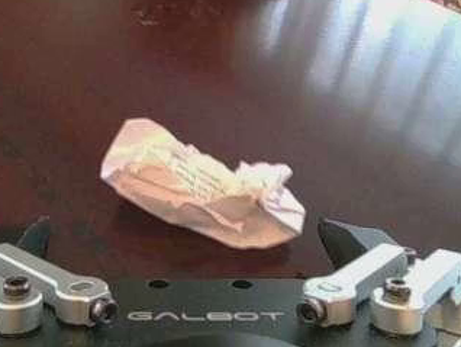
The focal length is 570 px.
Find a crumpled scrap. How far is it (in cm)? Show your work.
Pixel: (200, 183)
Edges: (104, 154), (303, 221)
Apparent size = √((303 - 104)² + (221 - 154)²) = 210 px
Physical size ≈ 8.2 cm
Depth = focal length · physical size / apparent size = 570 · 8.2 / 210 = 22.3 cm
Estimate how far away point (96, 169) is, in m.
0.25
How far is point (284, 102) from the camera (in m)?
0.32
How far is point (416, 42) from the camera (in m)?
0.41
